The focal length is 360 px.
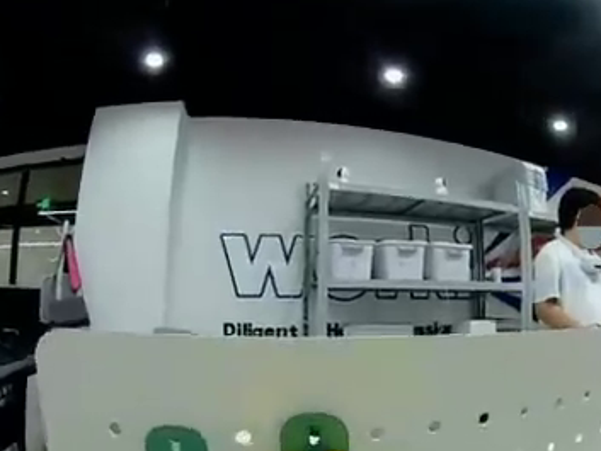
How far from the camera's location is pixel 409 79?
2.619 m

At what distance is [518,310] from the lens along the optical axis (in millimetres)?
2713

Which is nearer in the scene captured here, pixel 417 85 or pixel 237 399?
pixel 237 399

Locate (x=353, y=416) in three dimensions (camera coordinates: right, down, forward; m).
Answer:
(0.020, 0.071, 0.121)

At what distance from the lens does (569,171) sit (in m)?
3.342

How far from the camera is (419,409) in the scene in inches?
4.87

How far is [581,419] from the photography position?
13.1 cm

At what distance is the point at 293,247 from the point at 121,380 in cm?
251.1

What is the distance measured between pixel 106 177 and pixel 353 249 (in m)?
1.756

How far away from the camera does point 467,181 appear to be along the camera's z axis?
296.7 cm

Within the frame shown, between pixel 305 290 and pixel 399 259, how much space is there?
776 mm

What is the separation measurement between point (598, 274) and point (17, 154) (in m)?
4.664

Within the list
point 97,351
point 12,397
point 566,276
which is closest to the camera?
point 97,351

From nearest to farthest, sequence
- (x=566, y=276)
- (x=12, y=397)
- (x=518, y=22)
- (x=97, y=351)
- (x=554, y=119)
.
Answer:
1. (x=97, y=351)
2. (x=566, y=276)
3. (x=12, y=397)
4. (x=518, y=22)
5. (x=554, y=119)

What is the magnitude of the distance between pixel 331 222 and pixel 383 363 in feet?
8.529

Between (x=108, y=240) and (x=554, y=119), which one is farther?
(x=554, y=119)

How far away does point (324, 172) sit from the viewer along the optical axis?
207.5 centimetres

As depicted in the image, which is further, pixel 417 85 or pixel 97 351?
pixel 417 85

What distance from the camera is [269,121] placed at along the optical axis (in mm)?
2825

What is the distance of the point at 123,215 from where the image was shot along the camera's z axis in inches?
87.99

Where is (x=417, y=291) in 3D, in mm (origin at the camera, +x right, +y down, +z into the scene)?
(919, 500, 2673)

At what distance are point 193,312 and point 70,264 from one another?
94.0 centimetres

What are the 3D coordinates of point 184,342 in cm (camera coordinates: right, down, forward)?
(-4.2, 4.1, 12.0)
